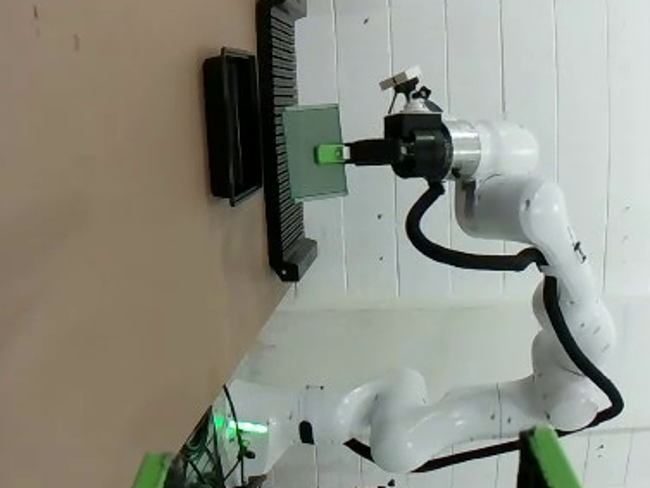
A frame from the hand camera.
- Guess how far point (x=395, y=431) is from the lens. (in centimeters) No need to be exact. Write numbers in words.
- one hundred eight centimetres
- In the actual world, point (x=375, y=12) is how far from point (x=138, y=142)? (in centimeters) No need to be exact. Write numbers in words.
- one hundred sixty-six centimetres
- Is point (x=138, y=142) nearer to the camera than point (x=340, y=283), or the other way round?
- point (x=138, y=142)
- Find the distance between point (x=375, y=12) and the camera. (in centimeters) No need to be exact. Write numbers in words.
- two hundred one centimetres
- For point (x=228, y=175) and point (x=99, y=192), how much farther from the camera is the first? (in centimeters) No need to be exact. Write numbers in words.
- twenty-four centimetres
